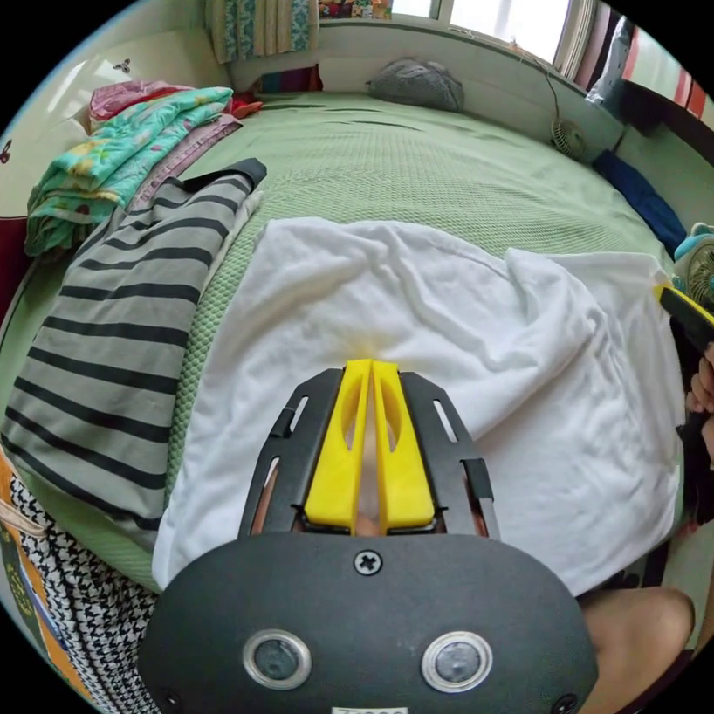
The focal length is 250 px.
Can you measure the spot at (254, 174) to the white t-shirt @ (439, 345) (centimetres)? 26.7 centimetres
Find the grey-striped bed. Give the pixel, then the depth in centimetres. not in this picture
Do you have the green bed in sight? yes
